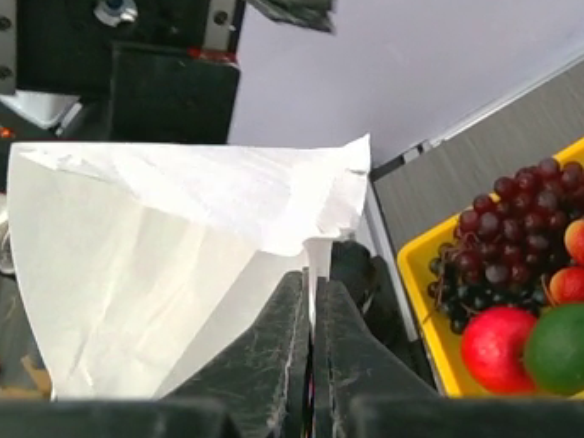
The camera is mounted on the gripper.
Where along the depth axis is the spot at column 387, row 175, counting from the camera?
88.5 centimeters
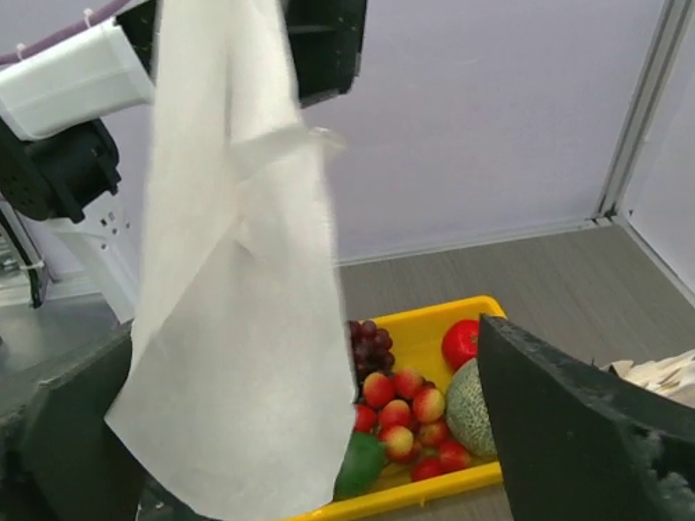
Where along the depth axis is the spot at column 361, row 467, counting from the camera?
55.8 centimeters
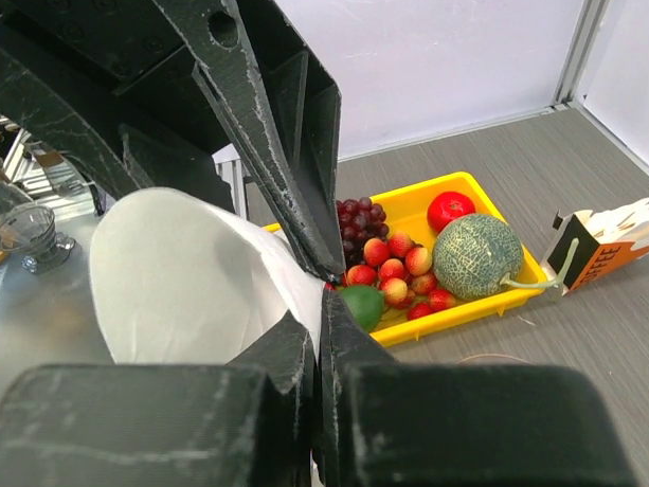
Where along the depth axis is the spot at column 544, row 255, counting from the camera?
59.3 centimeters
